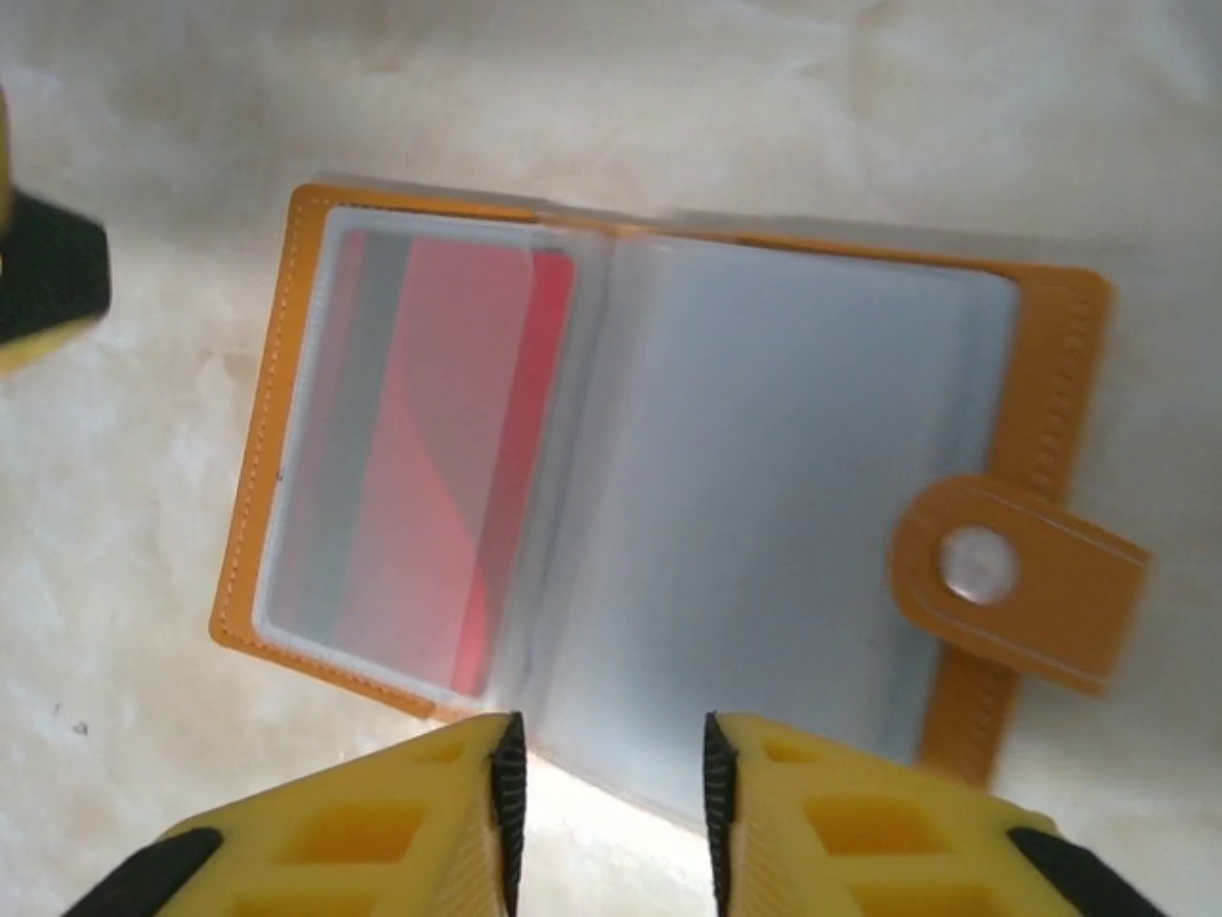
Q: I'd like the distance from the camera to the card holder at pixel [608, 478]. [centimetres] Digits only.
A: 13.4
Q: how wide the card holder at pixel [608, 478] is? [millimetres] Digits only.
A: 100
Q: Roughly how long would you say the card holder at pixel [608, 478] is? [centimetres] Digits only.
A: 17.0
